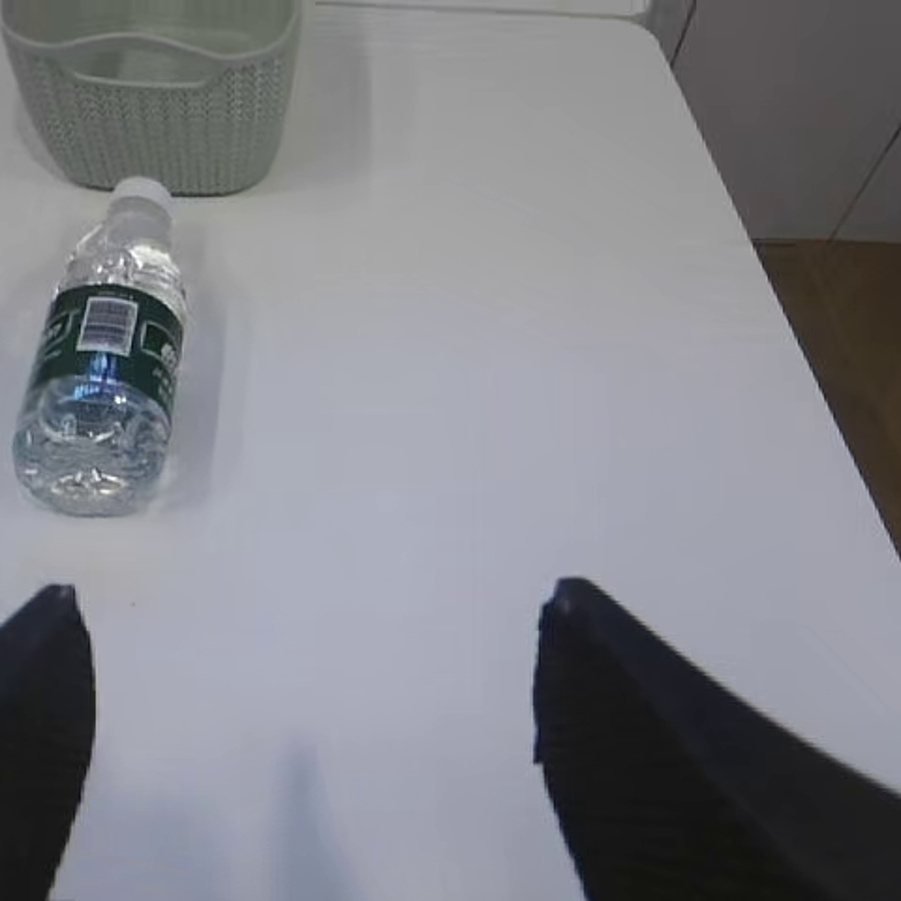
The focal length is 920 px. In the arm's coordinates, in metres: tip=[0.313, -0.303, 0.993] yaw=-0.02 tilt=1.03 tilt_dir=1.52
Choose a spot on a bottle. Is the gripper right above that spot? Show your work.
Bottle: at (92, 436)
Going straight down, the gripper lands at: (266, 876)
Error right in the image ≈ -0.070 m
Error up in the image ≈ 0.148 m
Image right, in the arm's axes = (cos(yaw), sin(yaw)) = (cos(-0.02), sin(-0.02)) = (1.000, -0.020)
Image up, in the arm's axes = (-sin(yaw), cos(yaw)) = (0.020, 1.000)
Move = error right × image right + error up × image up = -0.070 × (1.000, -0.020) + 0.148 × (0.020, 1.000) = (-0.067, 0.149) m
Target = tip + move = (0.313, -0.303) + (-0.067, 0.149) = (0.246, -0.154) m
Length of the move = √((-0.067)² + 0.149²) = 0.163 m
Lined up (within 0.02 m)? 0.163 ≥ 0.02, so no
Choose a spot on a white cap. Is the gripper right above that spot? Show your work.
White cap: at (137, 186)
Going straight down, the gripper lands at: (266, 876)
Error right in the image ≈ -0.068 m
Error up in the image ≈ 0.308 m
Image right, in the arm's axes = (cos(yaw), sin(yaw)) = (cos(-0.02), sin(-0.02)) = (1.000, -0.020)
Image up, in the arm's axes = (-sin(yaw), cos(yaw)) = (0.020, 1.000)
Move = error right × image right + error up × image up = -0.068 × (1.000, -0.020) + 0.308 × (0.020, 1.000) = (-0.062, 0.309) m
Target = tip + move = (0.313, -0.303) + (-0.062, 0.309) = (0.251, 0.006) m
Length of the move = √((-0.062)² + 0.309²) = 0.315 m
Lined up (within 0.02 m)? 0.315 ≥ 0.02, so no
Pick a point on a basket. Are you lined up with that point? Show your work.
Basket: at (167, 92)
Going straight down, the gripper lands at: (266, 876)
Error right in the image ≈ -0.054 m
Error up in the image ≈ 0.345 m
Image right, in the arm's axes = (cos(yaw), sin(yaw)) = (cos(-0.02), sin(-0.02)) = (1.000, -0.020)
Image up, in the arm's axes = (-sin(yaw), cos(yaw)) = (0.020, 1.000)
Move = error right × image right + error up × image up = -0.054 × (1.000, -0.020) + 0.345 × (0.020, 1.000) = (-0.047, 0.346) m
Target = tip + move = (0.313, -0.303) + (-0.047, 0.346) = (0.266, 0.043) m
Length of the move = √((-0.047)² + 0.346²) = 0.349 m
Lined up (within 0.02 m)? 0.349 ≥ 0.02, so no
